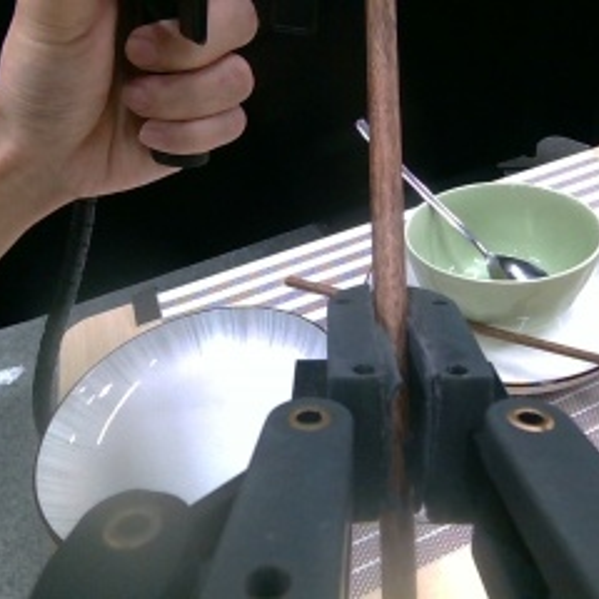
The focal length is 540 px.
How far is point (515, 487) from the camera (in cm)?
6.1
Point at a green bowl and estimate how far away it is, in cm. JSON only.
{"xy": [527, 220], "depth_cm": 37.8}
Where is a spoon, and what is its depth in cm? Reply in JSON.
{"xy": [505, 268], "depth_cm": 36.7}
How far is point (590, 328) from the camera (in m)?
0.363
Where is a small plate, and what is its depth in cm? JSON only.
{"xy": [158, 420], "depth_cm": 33.3}
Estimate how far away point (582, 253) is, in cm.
33.9
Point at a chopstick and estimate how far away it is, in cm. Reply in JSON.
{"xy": [298, 283], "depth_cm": 38.8}
